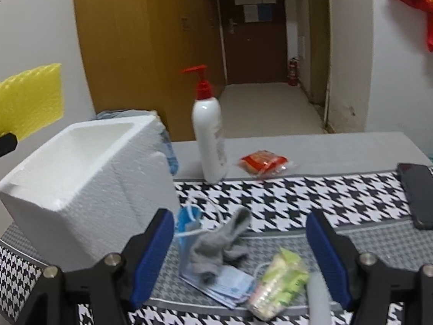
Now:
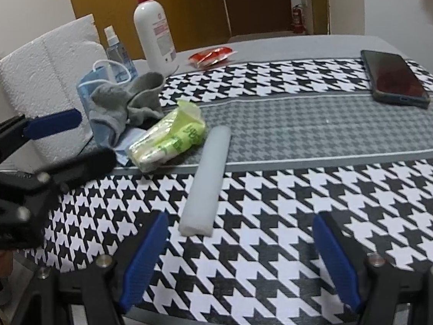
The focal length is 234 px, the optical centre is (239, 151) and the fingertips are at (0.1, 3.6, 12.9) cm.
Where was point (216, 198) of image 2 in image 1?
out of view
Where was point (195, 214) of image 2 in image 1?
out of view
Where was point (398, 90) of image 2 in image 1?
[431, 215]
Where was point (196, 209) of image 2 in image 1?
out of view
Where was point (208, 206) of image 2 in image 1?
out of view
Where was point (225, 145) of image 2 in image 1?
[325, 290]
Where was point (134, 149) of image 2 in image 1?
[259, 307]
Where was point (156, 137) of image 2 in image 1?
[275, 293]
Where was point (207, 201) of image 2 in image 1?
out of view
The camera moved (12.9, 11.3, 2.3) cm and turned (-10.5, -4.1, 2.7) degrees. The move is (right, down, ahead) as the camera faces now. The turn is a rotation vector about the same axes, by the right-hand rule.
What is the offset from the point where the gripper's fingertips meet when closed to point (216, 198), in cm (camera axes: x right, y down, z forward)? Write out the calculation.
Match in image 1: out of view, so can't triangulate
Depth ~ 16.4 cm
Right of the camera = (x - centre x) * depth / focal length = (216 - 239) * 16.4 / 234 = -1.6 cm
Down from the camera = (y - centre y) * depth / focal length = (198 - 151) * 16.4 / 234 = 3.3 cm
Offset = (right, down, depth) - fingertips = (-1.6, 3.3, 16.4) - (0.1, 3.6, 12.9) = (-1.7, -0.3, 3.5) cm
Between the fingers? no
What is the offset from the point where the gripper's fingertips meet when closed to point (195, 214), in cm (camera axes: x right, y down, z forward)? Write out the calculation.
Match in image 1: out of view, so can't triangulate
Depth ~ 14.8 cm
Right of the camera ~ -2.9 cm
Down from the camera ~ 4.2 cm
Offset = (right, down, depth) - fingertips = (-2.9, 4.2, 14.8) - (0.1, 3.6, 12.9) = (-3.0, 0.6, 1.9) cm
Between the fingers? no
